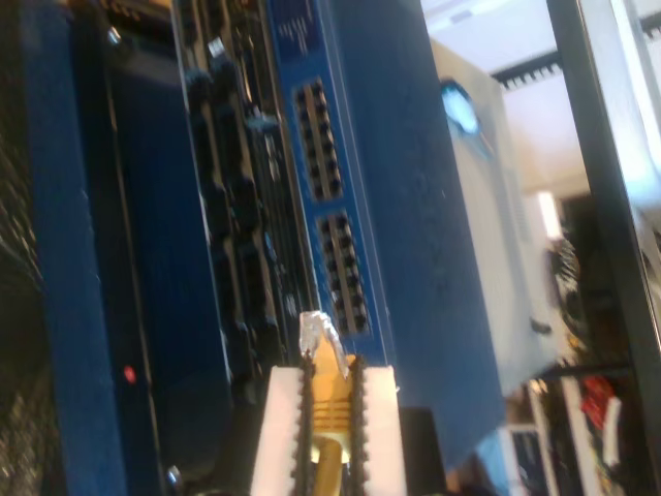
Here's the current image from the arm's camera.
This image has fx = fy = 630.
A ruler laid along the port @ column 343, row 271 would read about 8.4 centimeters.
